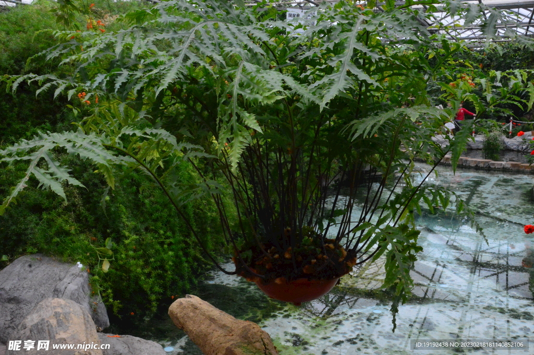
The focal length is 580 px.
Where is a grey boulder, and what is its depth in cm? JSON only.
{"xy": [57, 329], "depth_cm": 232.5}
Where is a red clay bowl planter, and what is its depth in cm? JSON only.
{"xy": [296, 289], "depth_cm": 197.7}
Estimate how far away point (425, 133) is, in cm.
192.3
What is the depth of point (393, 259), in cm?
179.0
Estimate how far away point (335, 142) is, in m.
1.877
